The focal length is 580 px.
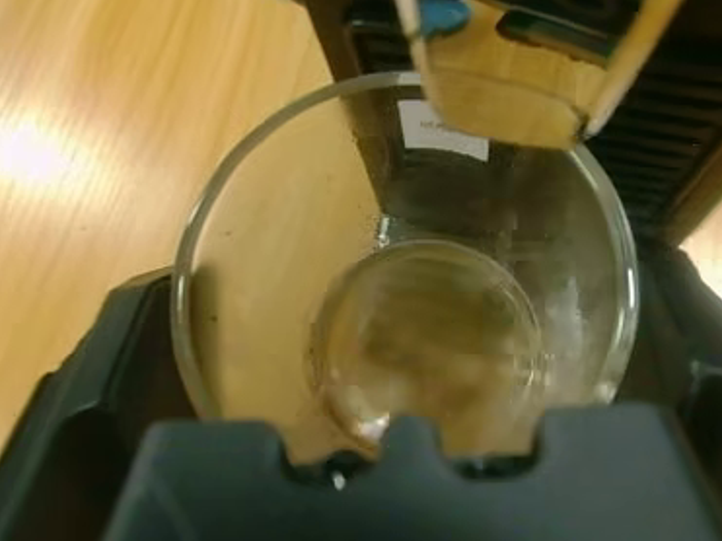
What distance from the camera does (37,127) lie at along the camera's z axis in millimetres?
256

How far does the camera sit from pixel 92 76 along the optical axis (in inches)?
10.22

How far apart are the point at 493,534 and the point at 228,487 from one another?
0.94 inches

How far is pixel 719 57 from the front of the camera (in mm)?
84

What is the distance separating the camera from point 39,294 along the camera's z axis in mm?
227

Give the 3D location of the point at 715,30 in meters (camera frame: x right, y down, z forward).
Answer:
(0.050, -0.034, 0.080)

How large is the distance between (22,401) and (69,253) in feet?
0.19

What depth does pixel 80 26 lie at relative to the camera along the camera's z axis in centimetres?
27.1

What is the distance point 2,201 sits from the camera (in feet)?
0.81

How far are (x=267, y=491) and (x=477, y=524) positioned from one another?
19 millimetres

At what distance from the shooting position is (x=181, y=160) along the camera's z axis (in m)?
0.24

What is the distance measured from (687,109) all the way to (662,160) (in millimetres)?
18

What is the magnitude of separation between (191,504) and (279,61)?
22.1 cm

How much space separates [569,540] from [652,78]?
76 millimetres

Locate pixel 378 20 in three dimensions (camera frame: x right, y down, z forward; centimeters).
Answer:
(0.3, -4.2, 10.1)

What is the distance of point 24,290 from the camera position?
0.23 meters

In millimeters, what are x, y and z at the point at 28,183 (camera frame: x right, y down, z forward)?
(-135, -35, 246)

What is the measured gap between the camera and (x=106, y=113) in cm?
25.1
